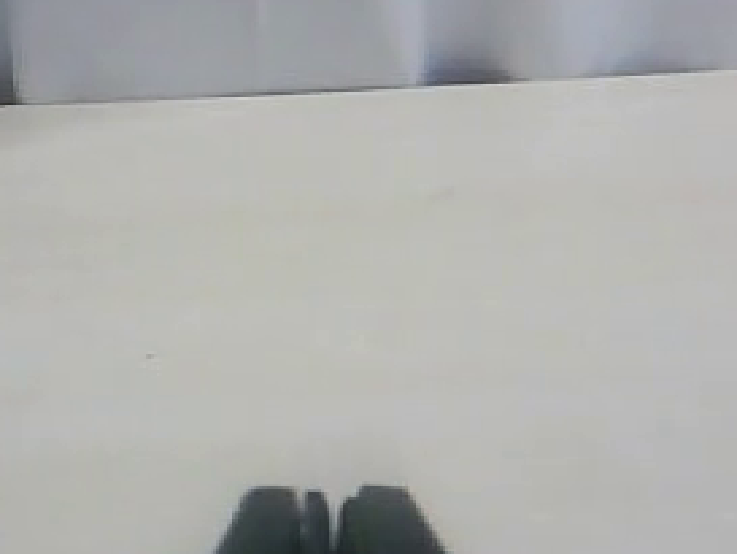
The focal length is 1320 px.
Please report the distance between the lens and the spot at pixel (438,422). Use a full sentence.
Relative to the camera, the spot at pixel (438,422) sits at a depth of 46.1 cm.
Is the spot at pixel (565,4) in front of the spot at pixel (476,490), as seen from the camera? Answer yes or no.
No
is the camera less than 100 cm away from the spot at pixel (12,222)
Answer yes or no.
Yes
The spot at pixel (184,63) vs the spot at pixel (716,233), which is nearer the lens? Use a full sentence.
Between the spot at pixel (716,233) and the spot at pixel (184,63), the nearer to the camera turns out to be the spot at pixel (716,233).
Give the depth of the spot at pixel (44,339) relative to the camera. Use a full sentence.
The distance between the camera and the spot at pixel (44,339) comes out to 52.7 cm.
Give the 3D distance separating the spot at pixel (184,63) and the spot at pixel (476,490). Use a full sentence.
distance from the spot at pixel (184,63) to the spot at pixel (476,490) is roughly 37.0 cm
